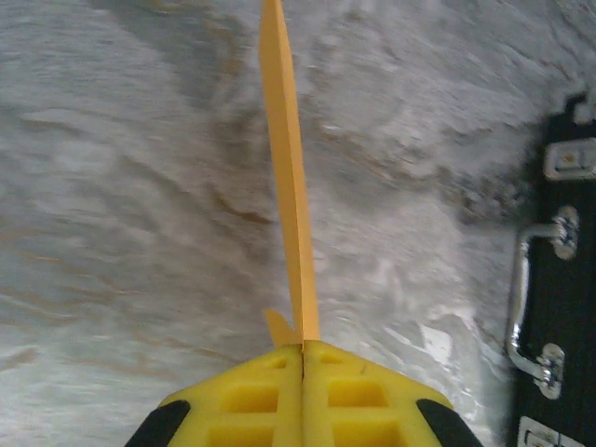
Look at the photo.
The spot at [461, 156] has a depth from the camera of 10 inches.
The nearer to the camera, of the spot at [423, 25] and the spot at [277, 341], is the spot at [277, 341].
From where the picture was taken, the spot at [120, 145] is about 7 inches away.
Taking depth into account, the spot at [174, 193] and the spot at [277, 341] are 4 inches apart.
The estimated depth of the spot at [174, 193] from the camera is 7 inches.
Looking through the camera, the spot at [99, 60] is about 6 inches away.
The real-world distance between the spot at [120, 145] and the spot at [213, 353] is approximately 4 inches.
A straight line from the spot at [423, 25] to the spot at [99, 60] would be 8 inches long.
